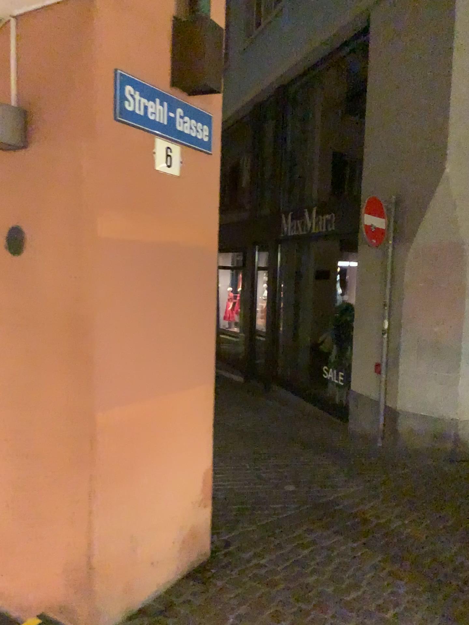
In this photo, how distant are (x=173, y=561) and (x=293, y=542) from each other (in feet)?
2.92

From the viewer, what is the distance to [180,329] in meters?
2.78

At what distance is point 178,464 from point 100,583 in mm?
692

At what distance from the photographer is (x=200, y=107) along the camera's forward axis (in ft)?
8.84

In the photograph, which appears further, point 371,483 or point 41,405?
point 371,483

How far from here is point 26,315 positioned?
7.73ft

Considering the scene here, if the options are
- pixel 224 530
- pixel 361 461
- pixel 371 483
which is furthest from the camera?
pixel 361 461

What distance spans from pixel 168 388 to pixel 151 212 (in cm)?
91

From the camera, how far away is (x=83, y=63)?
6.97ft

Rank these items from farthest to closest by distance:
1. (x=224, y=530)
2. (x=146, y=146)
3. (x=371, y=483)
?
(x=371, y=483)
(x=224, y=530)
(x=146, y=146)

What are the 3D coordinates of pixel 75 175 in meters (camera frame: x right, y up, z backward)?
(-0.66, 0.54, -2.16)

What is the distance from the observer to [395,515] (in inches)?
152

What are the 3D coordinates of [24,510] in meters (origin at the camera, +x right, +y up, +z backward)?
(-0.98, -0.96, -2.44)

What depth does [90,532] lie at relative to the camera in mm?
2318

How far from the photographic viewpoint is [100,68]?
214cm

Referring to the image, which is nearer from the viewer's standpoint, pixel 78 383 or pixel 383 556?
pixel 78 383

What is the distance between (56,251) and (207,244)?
938 mm

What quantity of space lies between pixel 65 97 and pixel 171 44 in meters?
0.62

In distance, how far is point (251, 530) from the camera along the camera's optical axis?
137 inches

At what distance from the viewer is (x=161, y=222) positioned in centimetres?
256

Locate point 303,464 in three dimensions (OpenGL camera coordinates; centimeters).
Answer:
(64, -146, -480)

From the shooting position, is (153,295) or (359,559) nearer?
(153,295)

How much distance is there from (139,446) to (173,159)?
1428 mm
